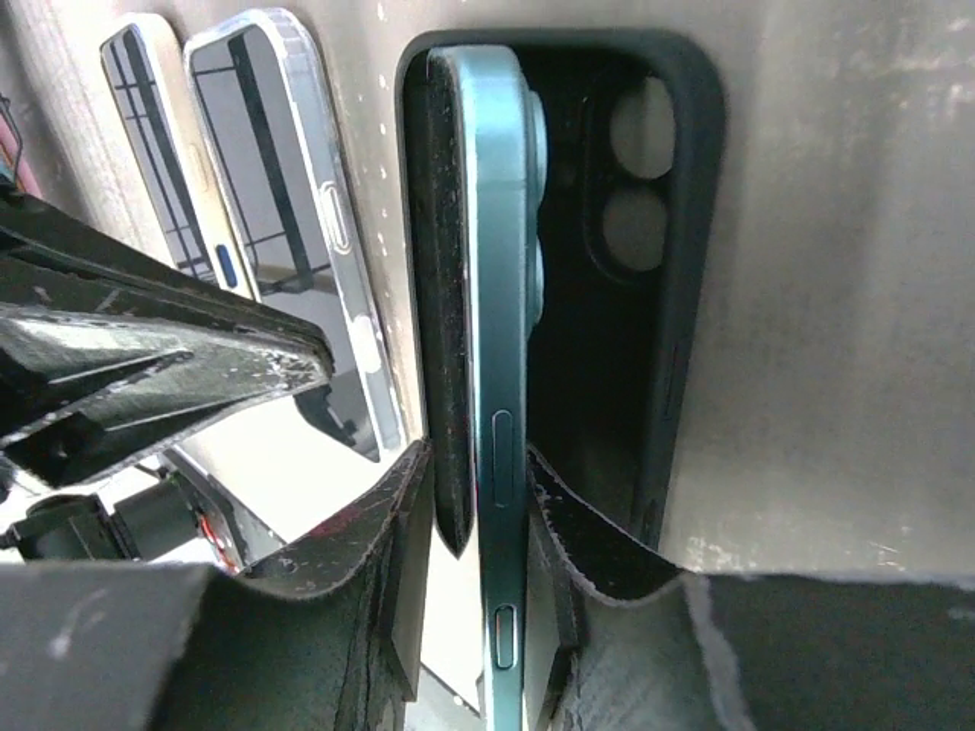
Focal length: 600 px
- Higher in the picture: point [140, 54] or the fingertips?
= point [140, 54]
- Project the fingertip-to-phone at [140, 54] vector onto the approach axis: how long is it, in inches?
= 6.3
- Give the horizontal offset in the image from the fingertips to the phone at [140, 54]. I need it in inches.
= left by 5.1
